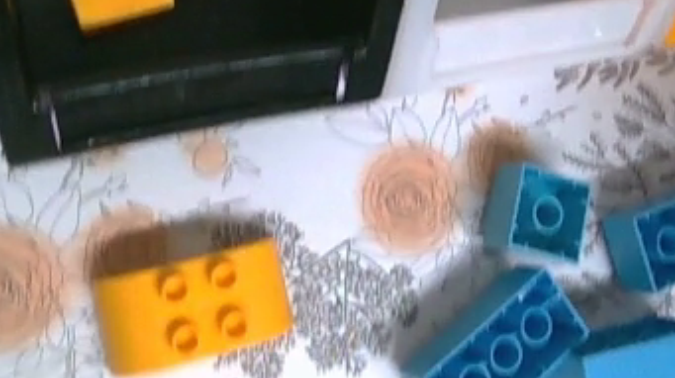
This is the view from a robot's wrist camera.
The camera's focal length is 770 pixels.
> Which side of the image centre is crowded by the orange-yellow lego seen at (218, 303), left or right?
Left
> To protect a centred gripper from the orange-yellow lego seen at (218, 303), on which side should a bumper pad go, right or left?
Left
